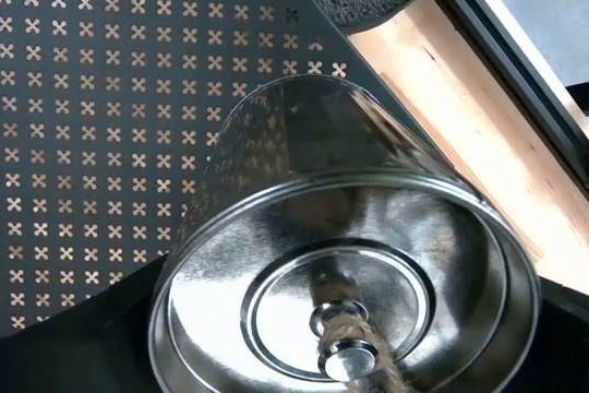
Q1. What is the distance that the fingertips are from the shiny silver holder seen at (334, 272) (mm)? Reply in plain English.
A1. The shiny silver holder seen at (334, 272) is 30 millimeters away.

